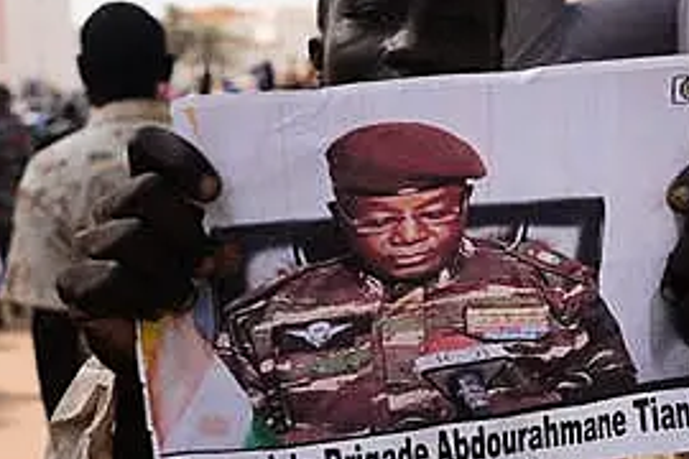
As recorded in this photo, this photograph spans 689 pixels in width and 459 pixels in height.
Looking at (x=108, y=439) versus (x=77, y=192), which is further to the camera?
(x=77, y=192)

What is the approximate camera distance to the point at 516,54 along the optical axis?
7.84 ft

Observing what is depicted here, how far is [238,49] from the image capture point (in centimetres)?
5934

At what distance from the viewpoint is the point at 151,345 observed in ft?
4.36

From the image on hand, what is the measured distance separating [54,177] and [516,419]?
2.37 m

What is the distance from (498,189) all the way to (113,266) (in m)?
0.32

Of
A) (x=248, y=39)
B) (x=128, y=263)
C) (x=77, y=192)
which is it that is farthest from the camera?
(x=248, y=39)

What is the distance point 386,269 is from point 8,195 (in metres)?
10.4

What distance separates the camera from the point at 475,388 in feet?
4.50

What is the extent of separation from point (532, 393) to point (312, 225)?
0.23 metres

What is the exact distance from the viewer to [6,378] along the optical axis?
929 cm

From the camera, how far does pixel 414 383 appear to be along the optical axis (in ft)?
4.50

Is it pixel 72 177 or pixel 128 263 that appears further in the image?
pixel 72 177

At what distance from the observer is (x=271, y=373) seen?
1.36 meters

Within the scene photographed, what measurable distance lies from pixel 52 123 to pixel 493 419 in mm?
14919

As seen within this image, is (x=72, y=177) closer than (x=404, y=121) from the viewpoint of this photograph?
No

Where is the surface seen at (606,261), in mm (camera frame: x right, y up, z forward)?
(219, -27, 1363)

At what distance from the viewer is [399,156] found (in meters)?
1.34

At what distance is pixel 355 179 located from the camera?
4.40 ft

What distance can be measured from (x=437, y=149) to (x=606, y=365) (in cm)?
24

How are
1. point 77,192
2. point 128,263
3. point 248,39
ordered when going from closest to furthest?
point 128,263, point 77,192, point 248,39

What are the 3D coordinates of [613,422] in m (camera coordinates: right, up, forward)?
(0.23, -0.16, 1.38)

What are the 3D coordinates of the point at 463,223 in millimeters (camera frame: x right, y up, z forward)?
(98, 5, 1357)
